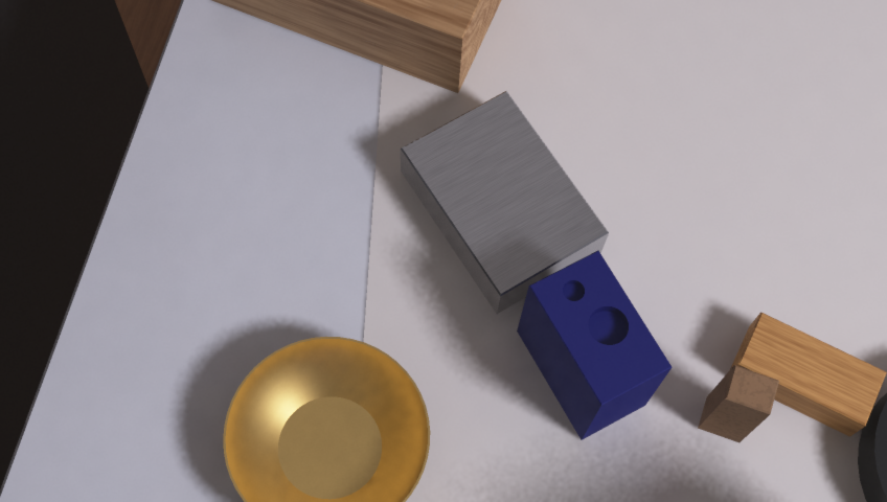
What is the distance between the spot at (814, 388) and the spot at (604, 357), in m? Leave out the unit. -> 0.12
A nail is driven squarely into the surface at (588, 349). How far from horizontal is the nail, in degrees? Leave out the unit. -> 90
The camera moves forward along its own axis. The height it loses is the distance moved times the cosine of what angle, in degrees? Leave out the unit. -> 22
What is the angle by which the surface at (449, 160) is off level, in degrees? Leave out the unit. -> 0
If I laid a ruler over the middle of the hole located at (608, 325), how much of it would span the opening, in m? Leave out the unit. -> 0.02
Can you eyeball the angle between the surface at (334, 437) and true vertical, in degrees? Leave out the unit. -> 90
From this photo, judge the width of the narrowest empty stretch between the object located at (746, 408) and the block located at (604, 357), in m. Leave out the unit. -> 0.03
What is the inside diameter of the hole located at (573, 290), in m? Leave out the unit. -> 0.01
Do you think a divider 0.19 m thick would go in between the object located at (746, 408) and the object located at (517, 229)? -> No.
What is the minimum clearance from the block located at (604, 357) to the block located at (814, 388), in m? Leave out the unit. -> 0.04
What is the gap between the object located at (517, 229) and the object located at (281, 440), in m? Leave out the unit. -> 0.06
